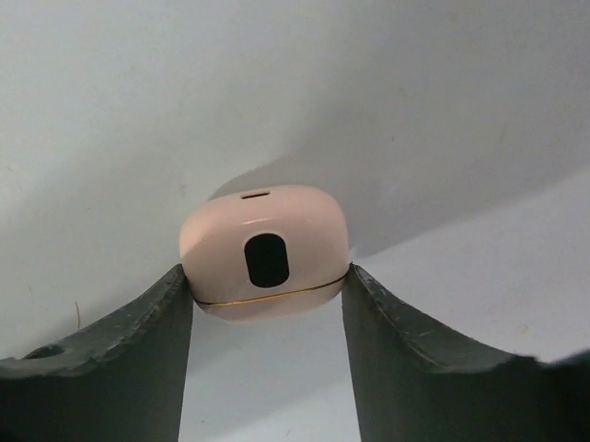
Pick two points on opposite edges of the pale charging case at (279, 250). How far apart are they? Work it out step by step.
Physical size ≈ 5.2 cm
Endpoints: (183, 268), (347, 238)
Size in the image = √((347 − 183)² + (268 − 238)²) = 167 px
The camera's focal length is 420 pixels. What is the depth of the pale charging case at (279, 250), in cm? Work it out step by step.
Distance = focal length × physical size ÷ size in the image = 420 × 5.2 ÷ 167 = 13.1 cm
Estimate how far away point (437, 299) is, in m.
0.17
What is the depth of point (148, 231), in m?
0.14
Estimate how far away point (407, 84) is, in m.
0.12
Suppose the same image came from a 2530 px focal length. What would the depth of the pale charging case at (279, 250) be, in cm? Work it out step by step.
Distance = focal length × physical size ÷ size in the image = 2530 × 5.2 ÷ 167 = 78.8 cm
